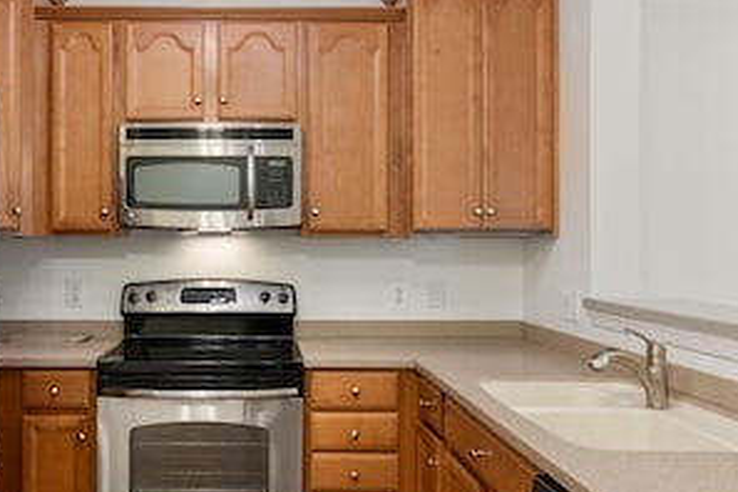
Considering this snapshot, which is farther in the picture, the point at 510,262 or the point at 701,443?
the point at 510,262

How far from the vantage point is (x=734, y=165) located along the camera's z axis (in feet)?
11.2

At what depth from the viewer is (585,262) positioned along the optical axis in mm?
2938

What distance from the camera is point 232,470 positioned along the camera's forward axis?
9.19ft

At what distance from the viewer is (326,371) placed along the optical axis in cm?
290

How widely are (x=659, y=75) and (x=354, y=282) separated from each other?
4.94 feet

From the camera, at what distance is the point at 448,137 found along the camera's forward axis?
312cm

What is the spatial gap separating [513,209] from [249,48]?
3.99 feet

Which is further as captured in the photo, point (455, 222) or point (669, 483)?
point (455, 222)

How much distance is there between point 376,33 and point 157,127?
96 centimetres

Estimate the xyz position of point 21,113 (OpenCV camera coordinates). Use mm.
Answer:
(-1322, -505, 2840)

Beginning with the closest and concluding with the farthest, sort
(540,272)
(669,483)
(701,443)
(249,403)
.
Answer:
1. (669,483)
2. (701,443)
3. (249,403)
4. (540,272)

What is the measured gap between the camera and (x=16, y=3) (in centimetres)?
283

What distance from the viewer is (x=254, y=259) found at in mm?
3398

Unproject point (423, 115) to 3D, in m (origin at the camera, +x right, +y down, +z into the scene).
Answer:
(0.20, -0.50, 3.10)

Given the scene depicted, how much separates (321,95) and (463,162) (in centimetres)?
62

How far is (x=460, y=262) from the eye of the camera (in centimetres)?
354

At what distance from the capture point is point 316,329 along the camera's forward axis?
3.43 metres

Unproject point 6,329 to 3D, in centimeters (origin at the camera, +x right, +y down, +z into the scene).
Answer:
(-158, 36, 324)

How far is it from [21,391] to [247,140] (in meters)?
1.27

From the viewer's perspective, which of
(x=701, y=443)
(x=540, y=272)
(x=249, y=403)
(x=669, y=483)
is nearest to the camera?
(x=669, y=483)

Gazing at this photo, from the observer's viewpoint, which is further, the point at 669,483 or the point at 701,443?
the point at 701,443

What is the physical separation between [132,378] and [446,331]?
4.58 feet
